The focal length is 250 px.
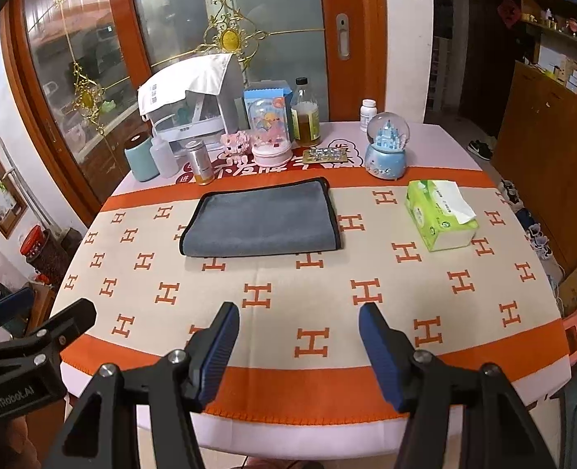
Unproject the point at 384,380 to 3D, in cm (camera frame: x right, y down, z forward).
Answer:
(3.7, 5.7, 8.1)

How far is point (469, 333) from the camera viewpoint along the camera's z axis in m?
0.291

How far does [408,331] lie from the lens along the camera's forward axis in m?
0.319

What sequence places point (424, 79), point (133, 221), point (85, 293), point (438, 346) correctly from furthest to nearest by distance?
point (424, 79), point (133, 221), point (85, 293), point (438, 346)

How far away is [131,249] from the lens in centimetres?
50.4

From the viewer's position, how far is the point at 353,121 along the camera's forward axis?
81.2 cm

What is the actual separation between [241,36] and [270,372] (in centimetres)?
87.3

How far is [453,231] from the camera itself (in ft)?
1.181

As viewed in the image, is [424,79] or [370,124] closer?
[370,124]

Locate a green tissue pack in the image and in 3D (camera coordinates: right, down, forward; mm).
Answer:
(441, 213), at (265, -38, 377)

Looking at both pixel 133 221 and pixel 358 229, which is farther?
pixel 133 221

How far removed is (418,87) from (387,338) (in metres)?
0.886

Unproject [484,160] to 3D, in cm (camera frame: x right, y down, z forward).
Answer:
(185.3, -72.4, 178.8)

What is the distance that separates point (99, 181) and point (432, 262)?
1.523 meters

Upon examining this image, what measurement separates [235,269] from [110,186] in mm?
1174

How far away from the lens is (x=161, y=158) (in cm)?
63.9

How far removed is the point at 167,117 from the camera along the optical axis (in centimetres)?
58.9

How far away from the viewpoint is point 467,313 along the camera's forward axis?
0.314m

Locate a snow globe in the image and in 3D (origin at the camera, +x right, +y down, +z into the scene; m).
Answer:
(386, 145), at (0.216, -0.199, 0.506)
